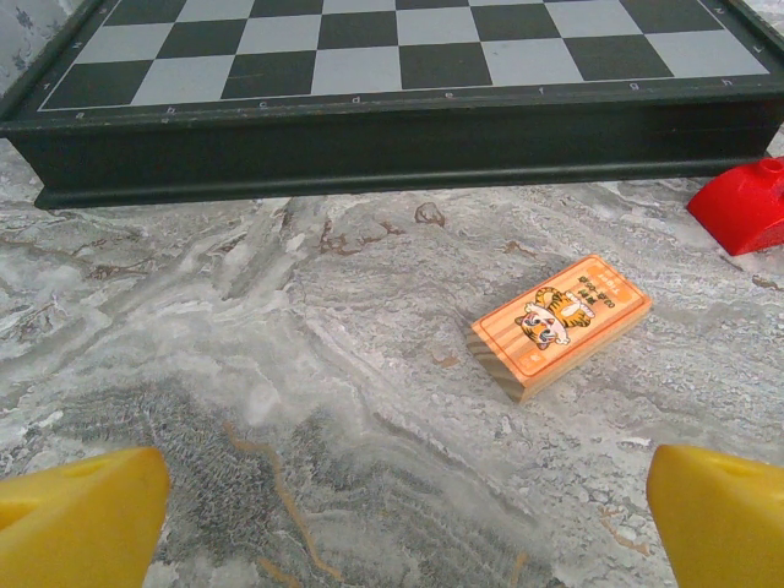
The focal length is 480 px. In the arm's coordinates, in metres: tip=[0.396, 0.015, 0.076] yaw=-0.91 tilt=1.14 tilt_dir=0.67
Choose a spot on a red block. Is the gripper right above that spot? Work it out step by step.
Red block: pixel (741, 202)
Spot straight below the gripper: (408, 546)
Gap right in the picture: about 0.138 m
Gap up in the picture: about 0.124 m
Picture right, in the arm's axes = (cos(yaw), sin(yaw)) = (cos(-0.91), sin(-0.91)) = (0.614, -0.790)
Picture up, in the arm's axes = (-sin(yaw), cos(yaw)) = (0.790, 0.614)
Move = gap right * picture right + gap up * picture up = 0.138 * (0.614, -0.790) + 0.124 * (0.790, 0.614) = (0.183, -0.033) m
New position = tip + move = (0.396, 0.015) + (0.183, -0.033) = (0.579, -0.018) m
Distance to move = sqrt(0.183^2 + (-0.033)^2) = 0.186 m
Lined up (within 0.02 m)? 0.186 >= 0.02, so no
